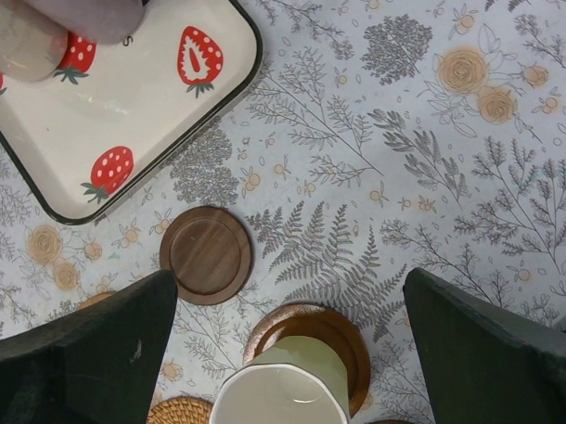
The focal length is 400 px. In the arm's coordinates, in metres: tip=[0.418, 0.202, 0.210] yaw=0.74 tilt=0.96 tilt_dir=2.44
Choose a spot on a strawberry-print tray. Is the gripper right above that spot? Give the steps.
Strawberry-print tray: at (90, 124)
Going straight down, the gripper lands at: (335, 264)
Gap right in the picture ≈ -0.240 m
Gap up in the picture ≈ 0.138 m
Picture right, in the arm's axes = (cos(yaw), sin(yaw)) = (cos(0.74), sin(0.74)) = (0.738, 0.674)
Picture up, in the arm's axes = (-sin(yaw), cos(yaw)) = (-0.674, 0.738)
Move = gap right * picture right + gap up * picture up = -0.240 * (0.738, 0.674) + 0.138 * (-0.674, 0.738) = (-0.270, -0.060) m
Goal = tip + move = (0.418, 0.202) + (-0.270, -0.060) = (0.148, 0.142) m
Length of the move = sqrt((-0.270)^2 + (-0.060)^2) = 0.277 m
Lined up (within 0.02 m)? 0.277 >= 0.02, so no
